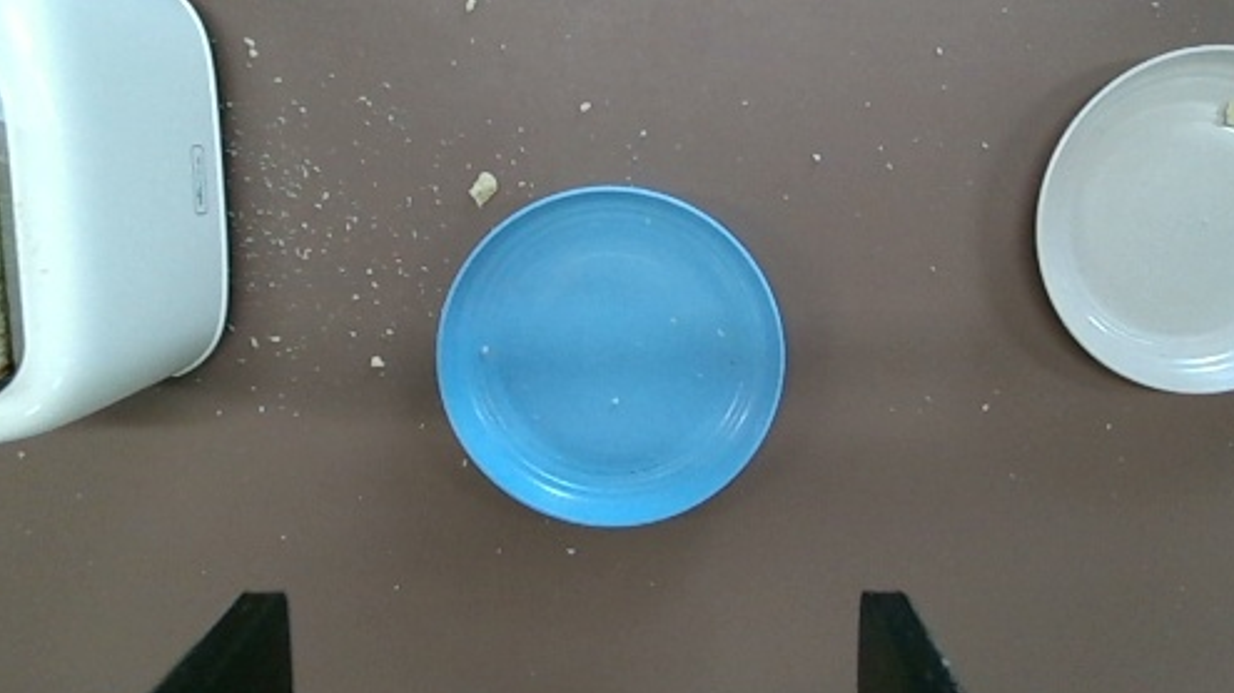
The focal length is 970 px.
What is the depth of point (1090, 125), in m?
0.546
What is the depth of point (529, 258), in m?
0.558
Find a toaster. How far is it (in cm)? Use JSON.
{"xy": [86, 61], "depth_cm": 42.1}
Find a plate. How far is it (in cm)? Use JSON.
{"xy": [1210, 218], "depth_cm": 54.7}
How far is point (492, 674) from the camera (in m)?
0.597
